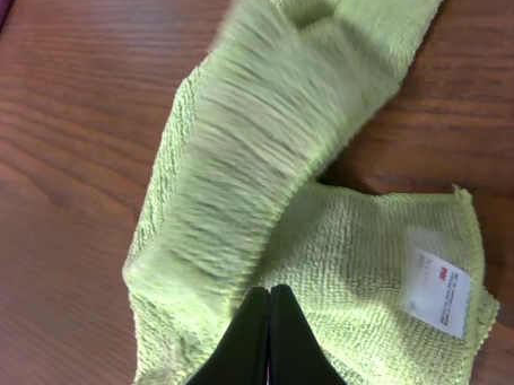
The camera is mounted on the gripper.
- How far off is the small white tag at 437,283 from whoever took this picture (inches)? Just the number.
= 4.6
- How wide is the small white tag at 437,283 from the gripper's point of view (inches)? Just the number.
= 0.8
